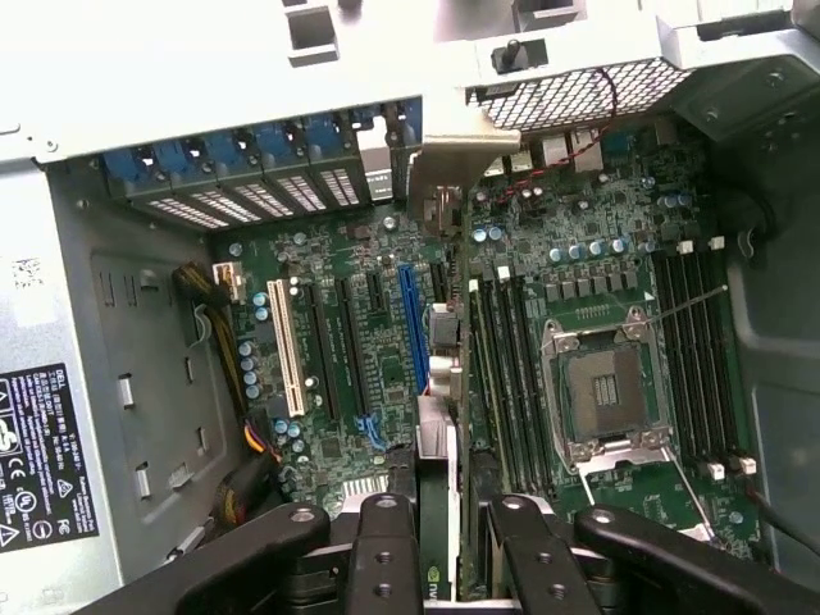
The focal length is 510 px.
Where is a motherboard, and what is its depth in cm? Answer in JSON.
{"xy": [577, 300], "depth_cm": 32.7}
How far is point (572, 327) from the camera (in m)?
0.328
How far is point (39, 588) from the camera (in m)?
0.183
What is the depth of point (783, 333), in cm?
29.4
